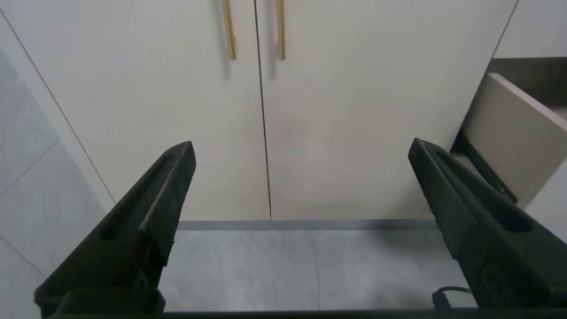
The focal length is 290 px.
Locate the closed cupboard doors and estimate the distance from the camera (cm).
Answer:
(355,89), 55.0 cm

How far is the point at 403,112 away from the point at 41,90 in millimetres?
714

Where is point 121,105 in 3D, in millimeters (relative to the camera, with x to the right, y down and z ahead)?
(-325, -113, 565)

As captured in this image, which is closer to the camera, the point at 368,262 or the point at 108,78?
the point at 108,78

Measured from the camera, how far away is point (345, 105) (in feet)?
1.878

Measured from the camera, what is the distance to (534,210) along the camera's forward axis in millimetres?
454

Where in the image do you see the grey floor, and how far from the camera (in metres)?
[292,265], 0.820 metres

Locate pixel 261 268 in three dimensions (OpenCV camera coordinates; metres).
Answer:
(-0.068, 0.301, 0.816)

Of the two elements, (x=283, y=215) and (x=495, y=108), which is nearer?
(x=495, y=108)

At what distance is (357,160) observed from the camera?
66.5cm

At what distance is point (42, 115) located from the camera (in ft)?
1.877

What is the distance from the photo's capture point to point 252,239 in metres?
0.877

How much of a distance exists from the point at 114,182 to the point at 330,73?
22.36 inches

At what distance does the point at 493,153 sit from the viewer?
525 millimetres

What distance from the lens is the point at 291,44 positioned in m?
0.495

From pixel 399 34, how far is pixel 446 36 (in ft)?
0.275

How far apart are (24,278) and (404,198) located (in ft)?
2.788

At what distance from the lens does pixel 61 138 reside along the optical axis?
61.6 cm

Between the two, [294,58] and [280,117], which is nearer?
[294,58]
